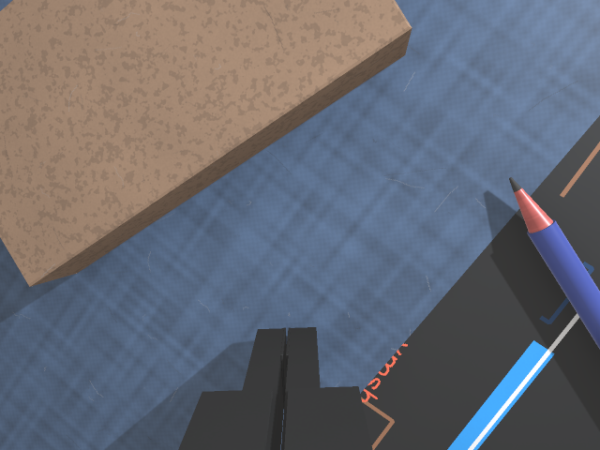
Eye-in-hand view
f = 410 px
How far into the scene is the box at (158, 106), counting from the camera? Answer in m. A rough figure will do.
0.14 m
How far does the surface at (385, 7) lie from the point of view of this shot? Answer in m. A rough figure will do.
0.13 m
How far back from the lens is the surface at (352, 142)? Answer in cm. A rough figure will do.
16 cm
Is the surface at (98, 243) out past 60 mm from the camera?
yes
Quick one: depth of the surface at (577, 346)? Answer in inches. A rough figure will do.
6 in
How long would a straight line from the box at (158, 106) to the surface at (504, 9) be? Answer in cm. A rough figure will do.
13 cm
